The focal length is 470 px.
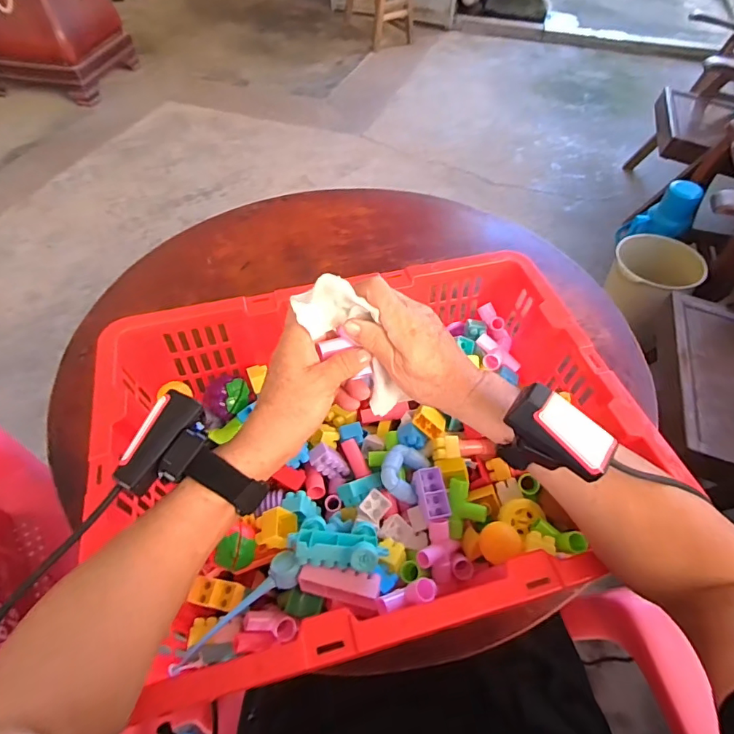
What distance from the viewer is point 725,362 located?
1.00 meters

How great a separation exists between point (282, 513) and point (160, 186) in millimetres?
1710

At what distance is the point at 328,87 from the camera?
7.252 feet

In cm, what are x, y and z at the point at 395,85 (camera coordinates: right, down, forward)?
(13.4, -130.9, 219.3)

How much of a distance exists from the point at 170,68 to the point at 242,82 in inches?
14.73

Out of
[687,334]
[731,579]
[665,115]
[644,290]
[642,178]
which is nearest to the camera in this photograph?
[731,579]

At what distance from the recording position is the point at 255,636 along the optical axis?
416mm

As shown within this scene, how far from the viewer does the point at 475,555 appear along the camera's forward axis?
1.479ft

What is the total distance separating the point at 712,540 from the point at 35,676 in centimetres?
39.4

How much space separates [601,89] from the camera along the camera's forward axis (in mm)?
2177

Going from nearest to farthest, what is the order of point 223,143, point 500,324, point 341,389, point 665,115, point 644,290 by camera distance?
point 341,389 → point 500,324 → point 644,290 → point 665,115 → point 223,143

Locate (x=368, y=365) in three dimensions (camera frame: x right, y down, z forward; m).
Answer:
(0.001, -0.001, 0.379)

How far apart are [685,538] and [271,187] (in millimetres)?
1772

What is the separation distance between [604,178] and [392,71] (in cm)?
112.6

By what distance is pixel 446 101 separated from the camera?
2179 mm

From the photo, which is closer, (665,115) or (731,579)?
(731,579)

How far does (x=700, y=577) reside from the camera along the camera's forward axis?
11.25 inches

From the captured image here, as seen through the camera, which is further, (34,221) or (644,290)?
(34,221)

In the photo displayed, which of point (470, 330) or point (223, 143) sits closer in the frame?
point (470, 330)

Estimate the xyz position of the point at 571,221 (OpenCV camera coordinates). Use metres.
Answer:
(0.728, -0.520, 1.680)

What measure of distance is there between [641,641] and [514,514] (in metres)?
0.15

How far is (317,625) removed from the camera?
1.048 feet

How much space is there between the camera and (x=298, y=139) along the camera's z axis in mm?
1973
